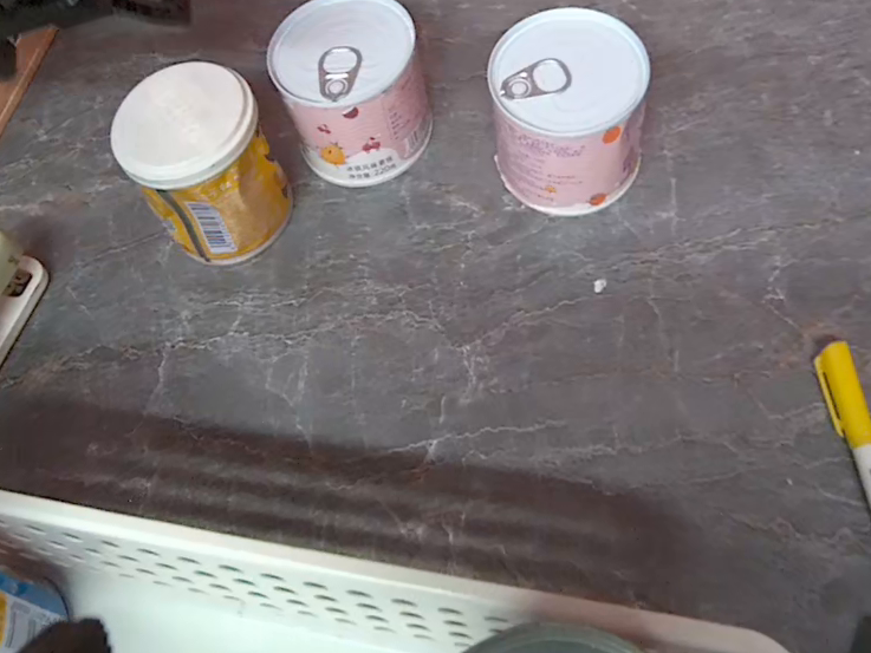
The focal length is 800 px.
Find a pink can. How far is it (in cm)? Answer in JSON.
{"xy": [570, 72], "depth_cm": 37.5}
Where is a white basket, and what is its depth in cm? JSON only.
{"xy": [279, 648], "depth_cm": 30.6}
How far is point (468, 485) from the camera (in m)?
0.335
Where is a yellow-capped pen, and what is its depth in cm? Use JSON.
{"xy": [838, 372], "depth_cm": 33.4}
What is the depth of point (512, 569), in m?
0.315
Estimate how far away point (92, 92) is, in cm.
49.0
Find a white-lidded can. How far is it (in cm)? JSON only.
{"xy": [342, 53], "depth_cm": 39.8}
